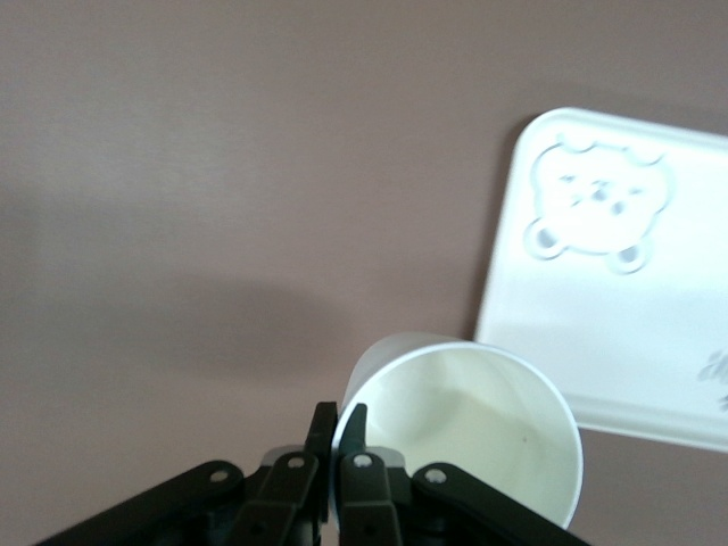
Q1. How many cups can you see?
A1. There is one cup in view.

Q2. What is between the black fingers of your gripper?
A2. The rim of a white cup is between the gripper's fingers.

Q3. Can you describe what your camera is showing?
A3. A black gripper is at the rim of a white cup, beside a white tray with a raised bear face design on a plain brownish surface.

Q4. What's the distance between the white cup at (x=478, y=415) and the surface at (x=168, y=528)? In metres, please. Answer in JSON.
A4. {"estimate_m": 0.142}

